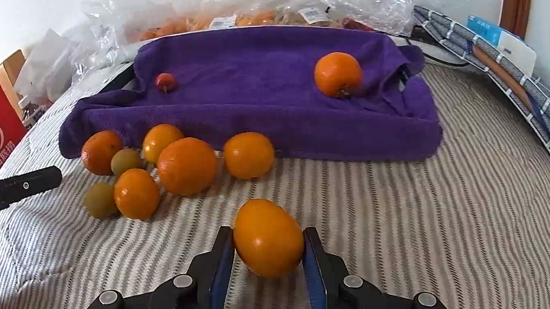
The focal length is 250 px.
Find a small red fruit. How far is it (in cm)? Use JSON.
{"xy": [164, 81], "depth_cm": 25.2}
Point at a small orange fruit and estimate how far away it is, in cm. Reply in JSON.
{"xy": [268, 238], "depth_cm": 10.2}
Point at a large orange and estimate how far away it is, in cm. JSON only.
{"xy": [187, 166], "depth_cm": 14.6}
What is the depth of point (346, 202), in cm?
15.1
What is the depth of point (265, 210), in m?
0.114
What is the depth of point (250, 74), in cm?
26.8
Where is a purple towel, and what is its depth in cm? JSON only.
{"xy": [255, 105], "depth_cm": 16.5}
